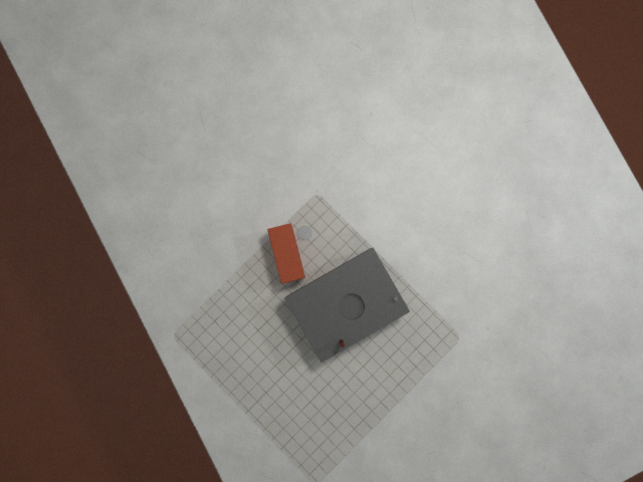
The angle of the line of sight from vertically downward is 3°.
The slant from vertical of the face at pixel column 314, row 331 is 90°.
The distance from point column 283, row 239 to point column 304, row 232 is 5 centimetres.
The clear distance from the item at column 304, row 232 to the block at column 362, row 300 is 6 centimetres.
